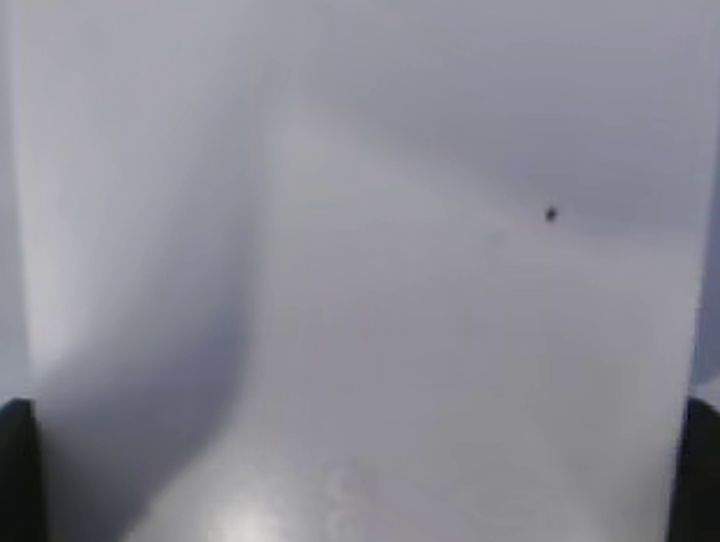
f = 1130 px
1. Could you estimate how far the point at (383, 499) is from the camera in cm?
Roughly 11.0 centimetres from the viewpoint.
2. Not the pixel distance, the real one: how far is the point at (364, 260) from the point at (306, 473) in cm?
Close to 2.2 centimetres.
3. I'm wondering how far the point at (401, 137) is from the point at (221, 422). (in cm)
Just about 3.2 centimetres.
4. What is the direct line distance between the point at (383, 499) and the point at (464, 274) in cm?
Looks like 2.4 centimetres.
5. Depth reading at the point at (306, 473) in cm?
It's roughly 10.9 centimetres from the lens.
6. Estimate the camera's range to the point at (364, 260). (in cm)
Approximately 10.1 centimetres.
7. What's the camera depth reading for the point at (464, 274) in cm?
Its depth is about 10.2 centimetres.
